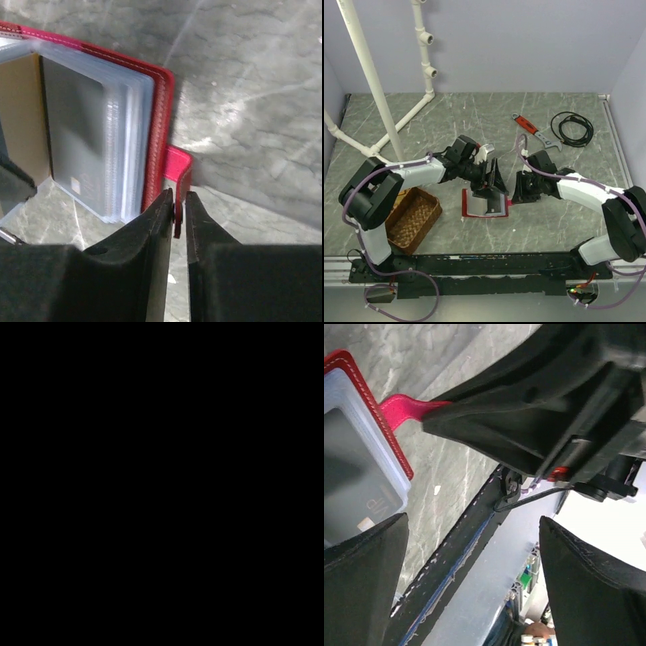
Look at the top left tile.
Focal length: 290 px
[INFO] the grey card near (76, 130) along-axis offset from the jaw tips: 3.6 centimeters.
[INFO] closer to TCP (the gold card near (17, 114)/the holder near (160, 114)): The holder.
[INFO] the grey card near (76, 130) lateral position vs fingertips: Left by 5.9 centimeters.
